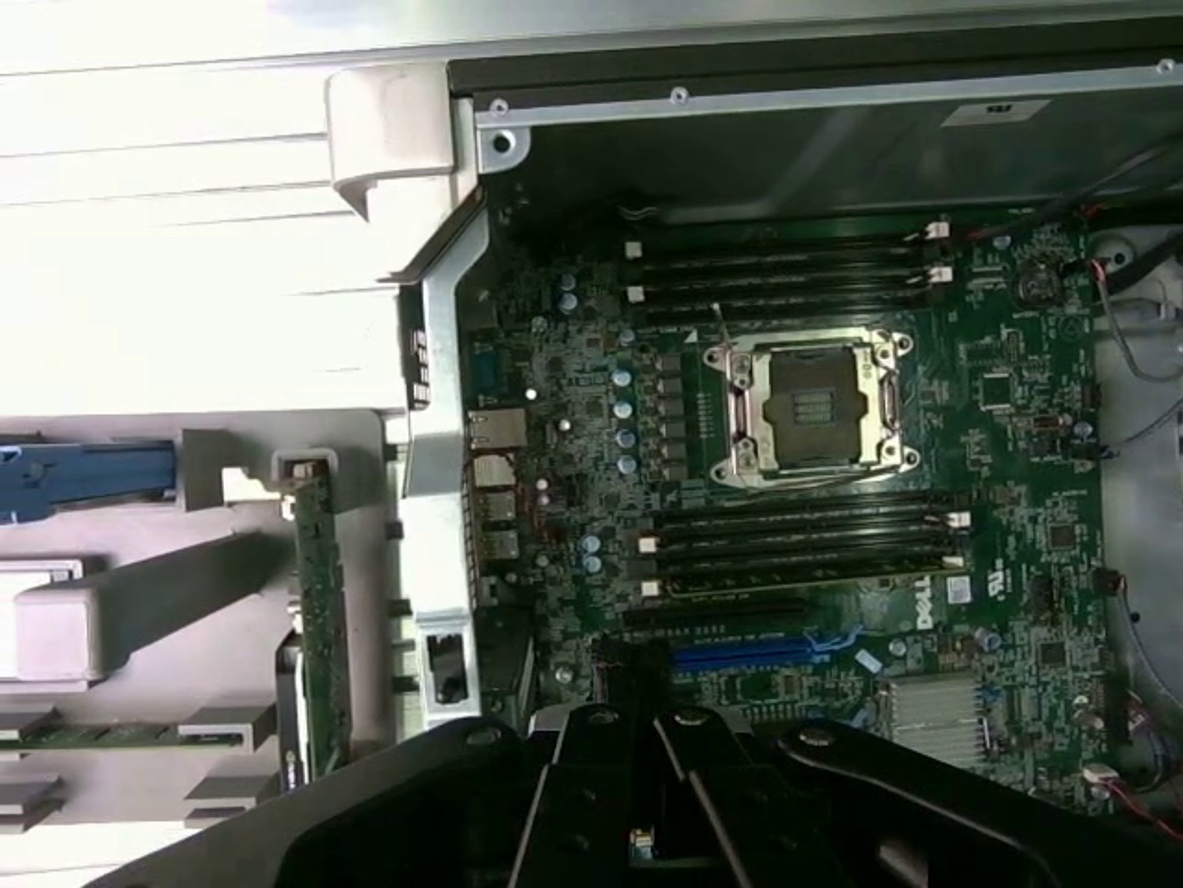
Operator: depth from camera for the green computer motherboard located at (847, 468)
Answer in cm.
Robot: approximately 35.0 centimetres
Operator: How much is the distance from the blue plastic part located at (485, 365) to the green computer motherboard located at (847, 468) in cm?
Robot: approximately 18.0 centimetres
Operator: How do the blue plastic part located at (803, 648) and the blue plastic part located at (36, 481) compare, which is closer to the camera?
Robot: the blue plastic part located at (36, 481)
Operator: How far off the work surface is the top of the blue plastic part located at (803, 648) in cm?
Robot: approximately 1.7 centimetres
